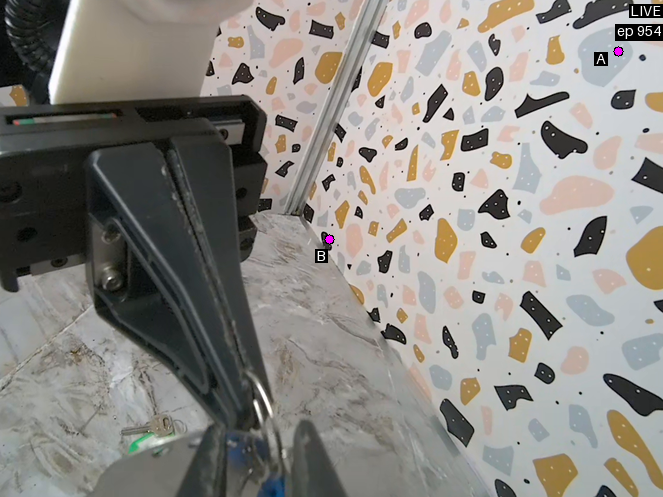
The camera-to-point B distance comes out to 89.4 cm.
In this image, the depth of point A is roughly 50.5 cm.
